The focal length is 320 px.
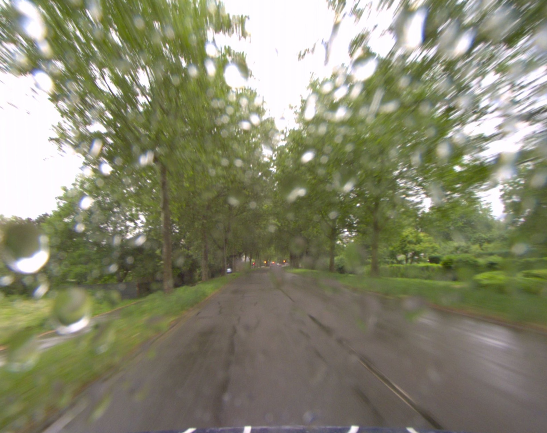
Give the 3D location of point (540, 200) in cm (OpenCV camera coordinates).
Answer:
(1289, -60, 1687)

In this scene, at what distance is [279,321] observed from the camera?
858 centimetres

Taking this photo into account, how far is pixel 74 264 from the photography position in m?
26.3

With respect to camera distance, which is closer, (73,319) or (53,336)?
(53,336)

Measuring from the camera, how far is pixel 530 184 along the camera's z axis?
57.4ft

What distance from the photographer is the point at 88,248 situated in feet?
86.0

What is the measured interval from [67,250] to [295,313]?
29.1 metres

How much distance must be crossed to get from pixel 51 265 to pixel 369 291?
91.4ft

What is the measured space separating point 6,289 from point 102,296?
9.75 metres

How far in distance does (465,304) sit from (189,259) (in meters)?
31.7

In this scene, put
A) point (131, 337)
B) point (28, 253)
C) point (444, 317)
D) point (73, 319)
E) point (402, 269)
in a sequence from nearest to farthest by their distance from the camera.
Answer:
point (131, 337) → point (444, 317) → point (73, 319) → point (28, 253) → point (402, 269)

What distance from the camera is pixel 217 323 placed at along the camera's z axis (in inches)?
348

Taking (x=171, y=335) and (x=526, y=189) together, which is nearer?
(x=171, y=335)

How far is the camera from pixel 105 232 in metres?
28.9

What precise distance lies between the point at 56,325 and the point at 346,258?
4657 cm

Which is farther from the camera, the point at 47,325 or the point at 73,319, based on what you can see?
the point at 73,319

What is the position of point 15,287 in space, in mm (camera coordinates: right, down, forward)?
(-23616, 6340, 26410)

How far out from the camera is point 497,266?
30.6 m

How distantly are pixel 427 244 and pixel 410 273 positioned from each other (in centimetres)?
708

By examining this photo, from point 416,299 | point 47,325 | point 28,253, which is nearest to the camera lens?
point 416,299

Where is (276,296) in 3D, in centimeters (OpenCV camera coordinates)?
(11, 383, 1466)

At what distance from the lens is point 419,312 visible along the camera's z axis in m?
10.6

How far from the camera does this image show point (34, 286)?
25770mm
